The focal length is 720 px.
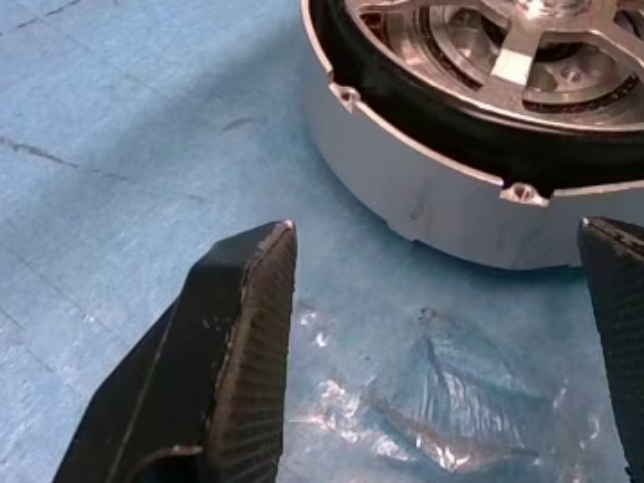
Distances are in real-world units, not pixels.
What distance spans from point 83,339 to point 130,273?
1.5 centimetres

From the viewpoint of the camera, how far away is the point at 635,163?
116 millimetres

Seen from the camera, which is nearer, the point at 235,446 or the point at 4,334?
the point at 235,446

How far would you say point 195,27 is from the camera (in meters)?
0.174

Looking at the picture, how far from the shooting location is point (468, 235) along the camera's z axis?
12.4 centimetres

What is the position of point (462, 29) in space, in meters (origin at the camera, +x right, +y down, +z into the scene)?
(0.027, -0.041, 0.133)

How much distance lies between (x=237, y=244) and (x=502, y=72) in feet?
0.189

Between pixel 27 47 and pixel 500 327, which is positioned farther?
pixel 27 47

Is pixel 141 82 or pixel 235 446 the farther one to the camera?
pixel 141 82

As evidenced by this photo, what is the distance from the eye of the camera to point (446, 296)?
137 millimetres

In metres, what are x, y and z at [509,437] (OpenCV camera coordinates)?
(0.033, 0.034, 0.123)

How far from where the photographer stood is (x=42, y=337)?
130 mm

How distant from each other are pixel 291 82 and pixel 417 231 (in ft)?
0.186

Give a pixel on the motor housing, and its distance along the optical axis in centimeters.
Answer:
(534, 110), 12.2 centimeters

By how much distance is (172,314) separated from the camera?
80mm

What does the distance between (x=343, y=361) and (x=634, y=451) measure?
52 mm

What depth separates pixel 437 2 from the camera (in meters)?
0.135

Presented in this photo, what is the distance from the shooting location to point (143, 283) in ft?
0.448
